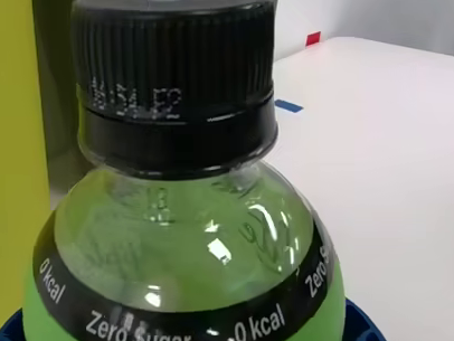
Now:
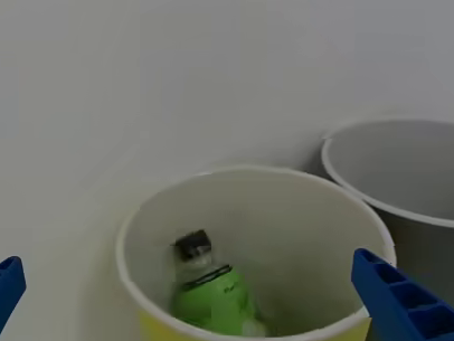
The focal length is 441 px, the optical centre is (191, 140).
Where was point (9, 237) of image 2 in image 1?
out of view
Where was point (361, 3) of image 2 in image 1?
out of view
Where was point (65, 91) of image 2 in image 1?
out of view
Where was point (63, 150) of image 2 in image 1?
out of view
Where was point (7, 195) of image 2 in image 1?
out of view
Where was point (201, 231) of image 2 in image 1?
out of view
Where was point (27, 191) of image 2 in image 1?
out of view
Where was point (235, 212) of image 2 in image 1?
out of view
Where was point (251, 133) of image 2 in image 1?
out of view
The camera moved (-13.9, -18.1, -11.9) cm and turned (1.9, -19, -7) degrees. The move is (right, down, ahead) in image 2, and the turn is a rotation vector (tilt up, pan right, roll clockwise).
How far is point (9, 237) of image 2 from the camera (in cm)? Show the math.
In image 1: out of view, so can't triangulate
Depth by eye ≈ 36.1 cm
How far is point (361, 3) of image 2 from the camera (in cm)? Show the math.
In image 1: out of view, so can't triangulate
Depth by eye ≈ 44.6 cm
